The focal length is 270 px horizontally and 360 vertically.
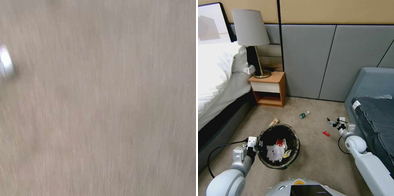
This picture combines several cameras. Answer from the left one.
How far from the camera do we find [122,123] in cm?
46.7

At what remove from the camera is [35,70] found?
21.15 inches

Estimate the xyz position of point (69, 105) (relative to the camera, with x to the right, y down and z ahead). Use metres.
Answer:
(-0.052, 0.011, 0.485)

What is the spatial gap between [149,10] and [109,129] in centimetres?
28.7

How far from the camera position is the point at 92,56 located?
56.0cm

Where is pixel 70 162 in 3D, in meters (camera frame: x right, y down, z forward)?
(-0.043, 0.076, 0.420)

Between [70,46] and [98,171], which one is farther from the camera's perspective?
[70,46]

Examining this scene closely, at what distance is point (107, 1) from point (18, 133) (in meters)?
0.347

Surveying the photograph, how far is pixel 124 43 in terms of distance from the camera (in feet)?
1.921

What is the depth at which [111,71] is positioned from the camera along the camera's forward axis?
537 millimetres

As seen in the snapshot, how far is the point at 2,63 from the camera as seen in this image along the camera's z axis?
50.6 cm

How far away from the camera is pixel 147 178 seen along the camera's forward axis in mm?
409

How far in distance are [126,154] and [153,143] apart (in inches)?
1.86

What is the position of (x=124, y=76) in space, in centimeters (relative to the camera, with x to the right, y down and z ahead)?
(4.9, -2.9, 53.0)

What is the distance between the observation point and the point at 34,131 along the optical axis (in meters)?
0.452

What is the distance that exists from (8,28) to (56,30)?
0.362 feet

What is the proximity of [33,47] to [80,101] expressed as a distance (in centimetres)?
15.8

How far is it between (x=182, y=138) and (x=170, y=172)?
2.27 inches

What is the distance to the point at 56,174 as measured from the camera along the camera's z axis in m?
0.408
